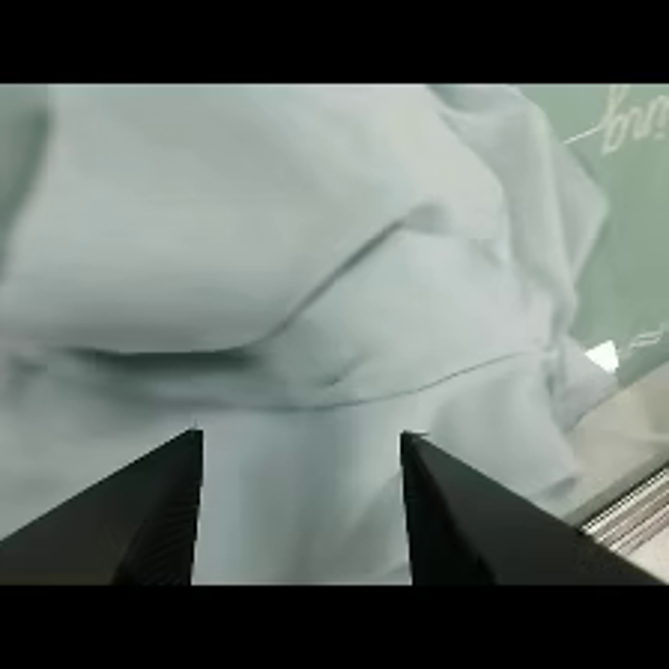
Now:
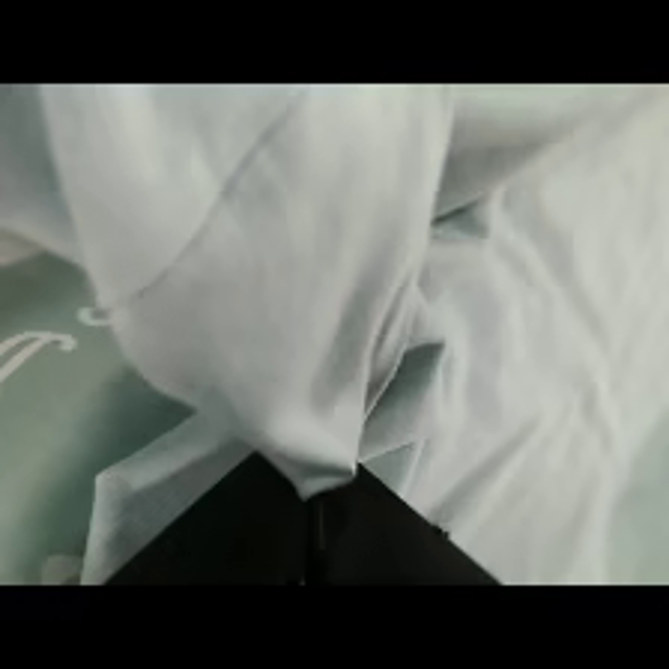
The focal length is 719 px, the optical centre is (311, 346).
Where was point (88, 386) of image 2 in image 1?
out of view
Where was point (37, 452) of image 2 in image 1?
out of view
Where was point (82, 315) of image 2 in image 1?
out of view
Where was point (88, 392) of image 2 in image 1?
out of view
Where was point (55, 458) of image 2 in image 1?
out of view
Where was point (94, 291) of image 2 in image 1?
out of view
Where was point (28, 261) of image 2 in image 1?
out of view
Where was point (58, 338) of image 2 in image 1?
out of view
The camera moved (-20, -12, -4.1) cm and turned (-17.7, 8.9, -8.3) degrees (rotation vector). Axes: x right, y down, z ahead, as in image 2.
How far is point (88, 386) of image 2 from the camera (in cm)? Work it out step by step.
Match in image 1: out of view, so can't triangulate
Depth by eye ≈ 16.1 cm
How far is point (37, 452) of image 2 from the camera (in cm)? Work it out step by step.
Match in image 1: out of view, so can't triangulate
Depth by eye ≈ 16.1 cm
